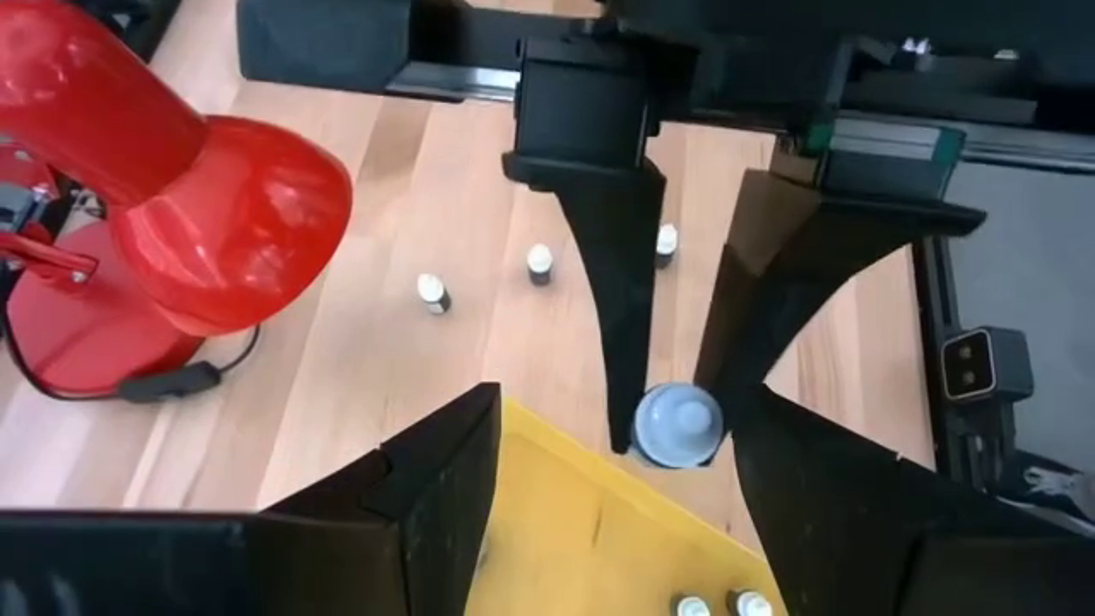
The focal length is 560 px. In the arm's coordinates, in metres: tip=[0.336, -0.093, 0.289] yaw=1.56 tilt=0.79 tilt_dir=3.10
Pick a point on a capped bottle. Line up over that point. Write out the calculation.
Capped bottle: at (678, 423)
Where the gripper would land: (559, 525)
Offset right in the picture ≈ 0.017 m
Offset up in the picture ≈ -0.001 m
Picture right, in the arm's axes = (cos(yaw), sin(yaw)) = (cos(1.56), sin(1.56)) = (0.011, 1.000)
Picture up, in the arm's axes = (-sin(yaw), cos(yaw)) = (-1.000, 0.011)
Move = offset right × picture right + offset up × picture up = 0.017 × (0.011, 1.000) + (-0.001) × (-1.000, 0.011) = (0.001, 0.017) m
Target = tip + move = (0.336, -0.093) + (0.001, 0.017) = (0.337, -0.076) m
Length of the move = √(0.001² + 0.017²) = 0.017 m
Lined up already (within 0.02 m)? 0.017 < 0.02, so yes
